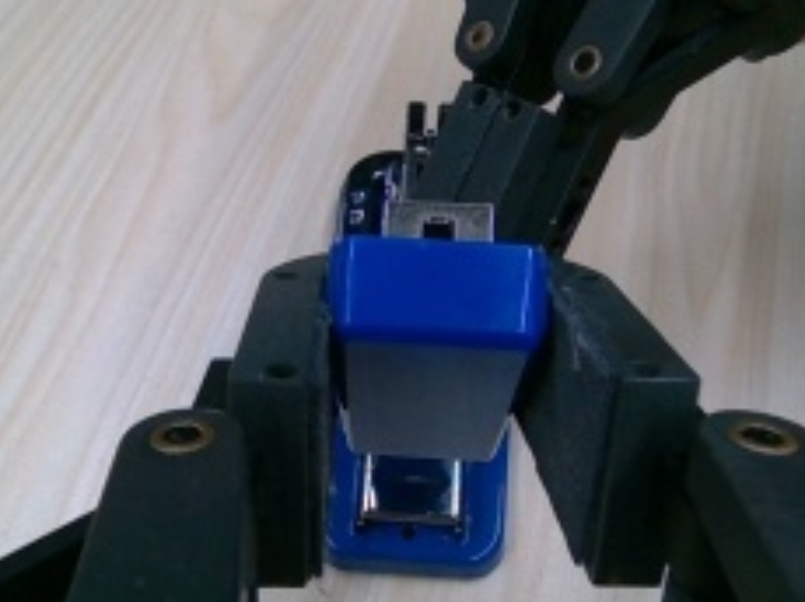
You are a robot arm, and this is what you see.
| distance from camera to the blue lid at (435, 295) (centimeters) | 8.7 |
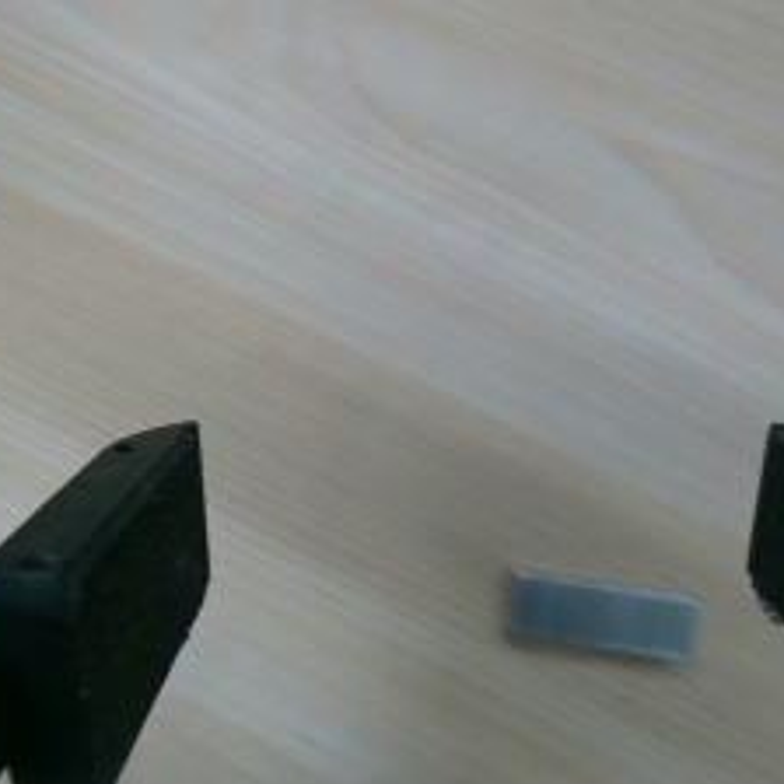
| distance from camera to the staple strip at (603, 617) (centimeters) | 14.7 |
